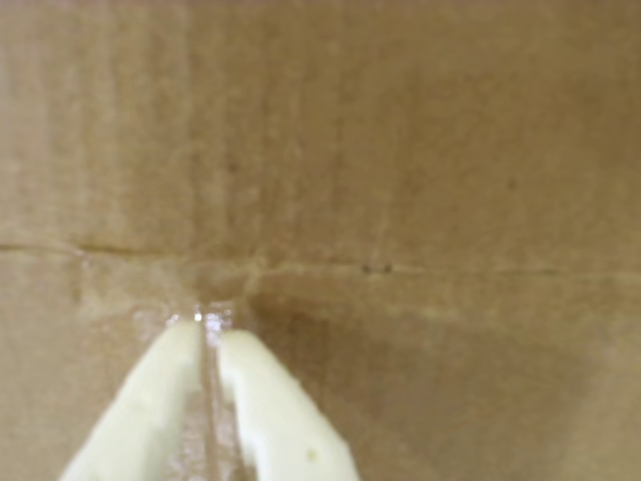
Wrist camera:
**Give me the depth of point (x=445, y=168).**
about 3.5 inches

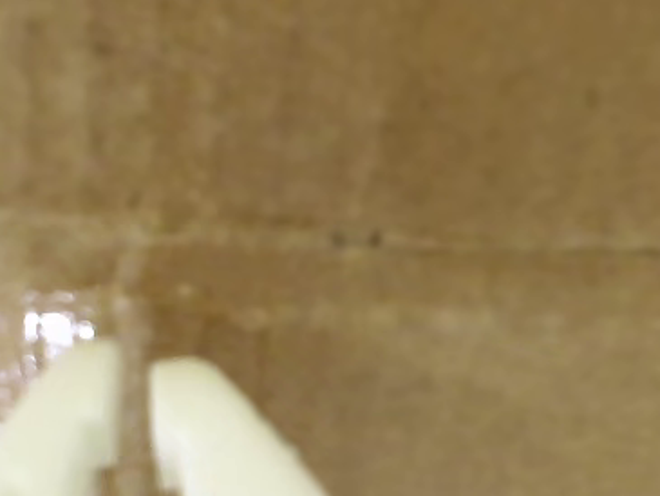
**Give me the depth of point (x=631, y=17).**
about 3.6 inches

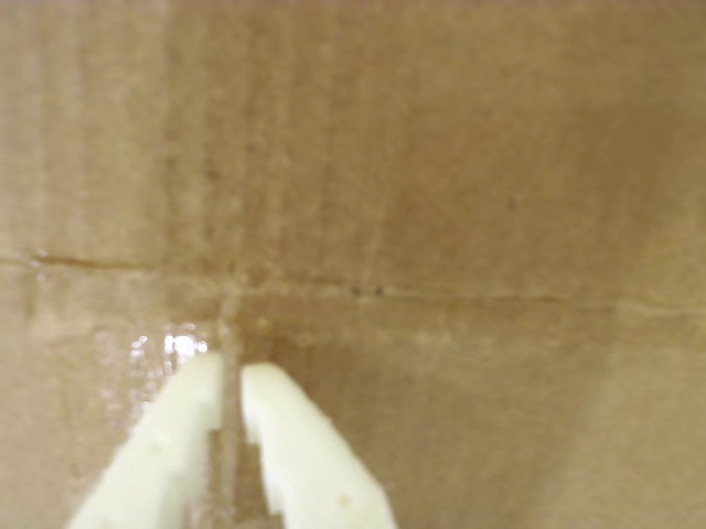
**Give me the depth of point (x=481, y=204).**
about 3.7 inches

